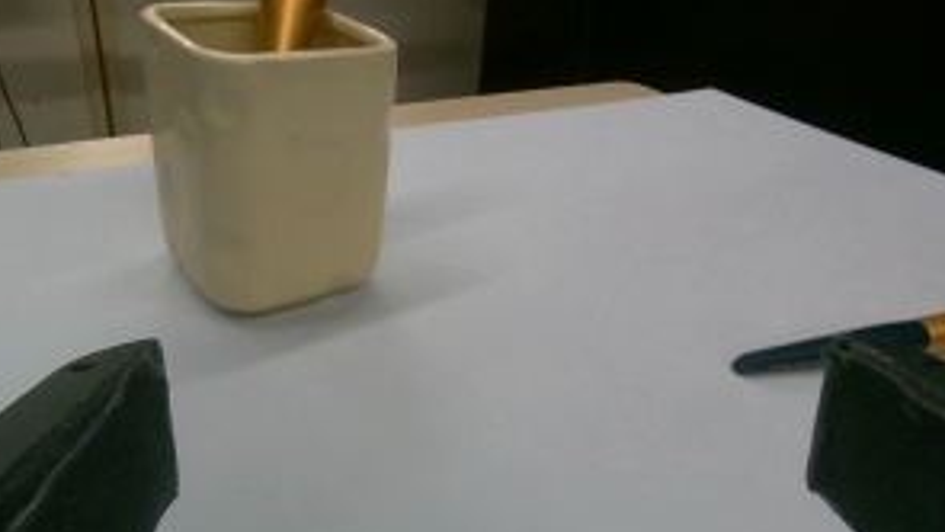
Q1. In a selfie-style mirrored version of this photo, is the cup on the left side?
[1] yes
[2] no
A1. 2

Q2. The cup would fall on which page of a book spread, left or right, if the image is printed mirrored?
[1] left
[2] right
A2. 2

